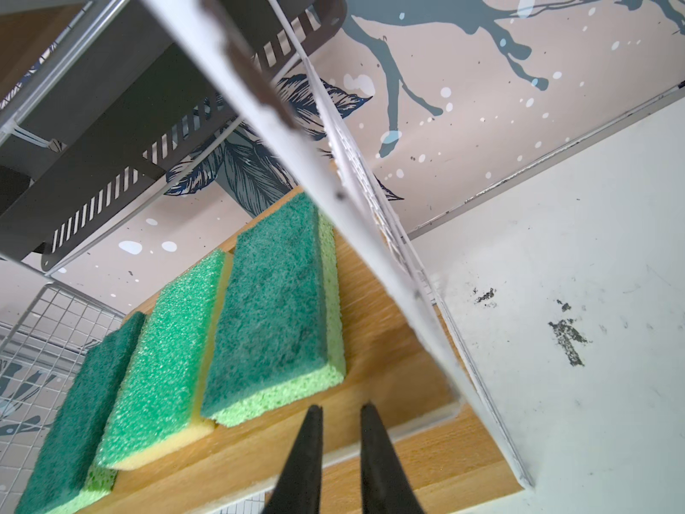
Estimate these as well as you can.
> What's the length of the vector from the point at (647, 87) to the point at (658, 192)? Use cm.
Roughly 17.3 cm in a straight line.
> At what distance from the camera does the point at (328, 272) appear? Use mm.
Depth: 147 mm.
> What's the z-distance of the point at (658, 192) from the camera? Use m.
That's 0.333 m.
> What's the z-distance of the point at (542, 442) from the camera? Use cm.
About 27.1 cm.
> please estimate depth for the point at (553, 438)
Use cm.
Looks like 26.8 cm.
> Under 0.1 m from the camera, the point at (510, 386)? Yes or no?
No.
